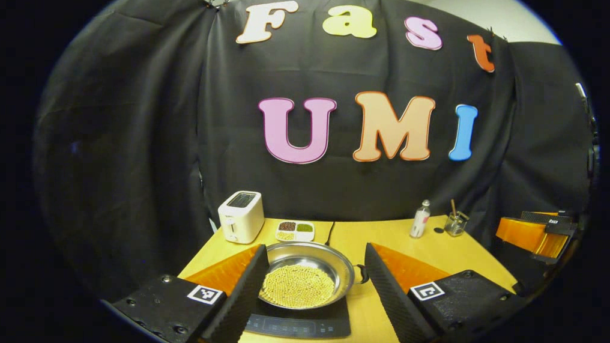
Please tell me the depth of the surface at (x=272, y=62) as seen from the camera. 637 millimetres
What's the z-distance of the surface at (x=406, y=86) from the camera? 601 millimetres
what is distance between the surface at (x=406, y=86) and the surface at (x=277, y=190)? 724 millimetres
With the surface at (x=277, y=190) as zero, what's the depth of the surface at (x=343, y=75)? -195 millimetres
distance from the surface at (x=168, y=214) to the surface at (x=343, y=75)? 970 millimetres
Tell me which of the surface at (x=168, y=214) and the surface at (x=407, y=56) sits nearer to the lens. the surface at (x=407, y=56)
